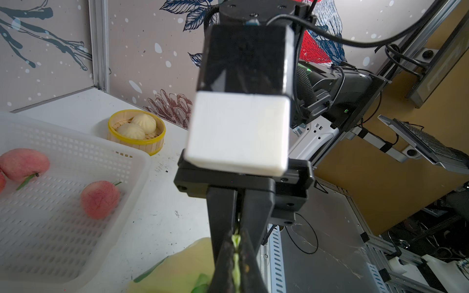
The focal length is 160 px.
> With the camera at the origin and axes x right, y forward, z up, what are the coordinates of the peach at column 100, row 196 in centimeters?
(-27.0, 33.4, -10.2)
